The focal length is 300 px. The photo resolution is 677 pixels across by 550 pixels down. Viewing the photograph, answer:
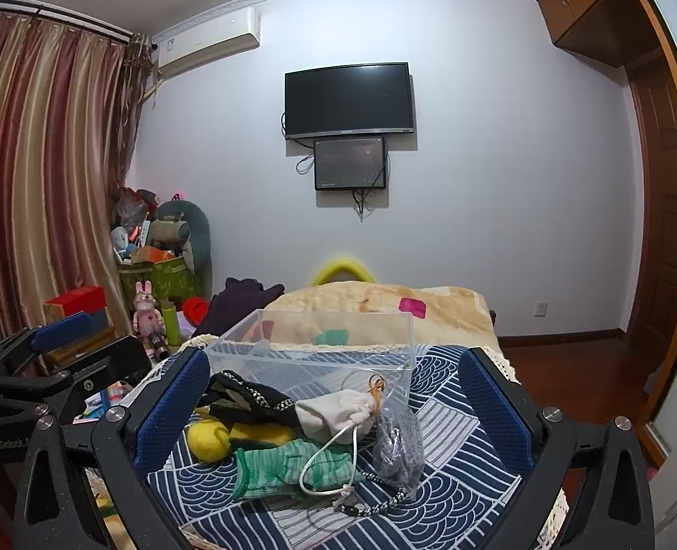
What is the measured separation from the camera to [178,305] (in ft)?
4.126

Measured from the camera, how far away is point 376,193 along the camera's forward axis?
5.224ft

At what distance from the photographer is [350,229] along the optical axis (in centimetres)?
167.0

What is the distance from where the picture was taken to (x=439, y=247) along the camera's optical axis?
1.600 meters

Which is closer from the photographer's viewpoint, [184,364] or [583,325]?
[184,364]

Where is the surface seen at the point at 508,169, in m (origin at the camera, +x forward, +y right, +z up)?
(1.405, 0.973, 0.595)

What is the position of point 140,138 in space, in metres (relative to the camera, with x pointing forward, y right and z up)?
(1.761, -1.556, 1.067)

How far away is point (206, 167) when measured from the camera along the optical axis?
1.728 m

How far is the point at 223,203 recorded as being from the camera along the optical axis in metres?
1.770

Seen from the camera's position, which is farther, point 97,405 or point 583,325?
point 583,325

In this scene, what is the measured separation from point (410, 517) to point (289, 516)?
0.324 ft

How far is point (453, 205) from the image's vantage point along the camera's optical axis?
1525mm

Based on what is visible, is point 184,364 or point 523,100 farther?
point 523,100

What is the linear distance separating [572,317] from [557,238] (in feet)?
1.878

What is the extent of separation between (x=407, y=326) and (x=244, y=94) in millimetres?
1815

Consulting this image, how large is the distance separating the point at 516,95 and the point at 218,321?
1.913 m

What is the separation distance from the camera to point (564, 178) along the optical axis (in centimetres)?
133.2

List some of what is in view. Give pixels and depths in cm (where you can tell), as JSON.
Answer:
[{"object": "braided strap", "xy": [379, 501], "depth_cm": 19.5}, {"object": "white cord", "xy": [327, 466]}]
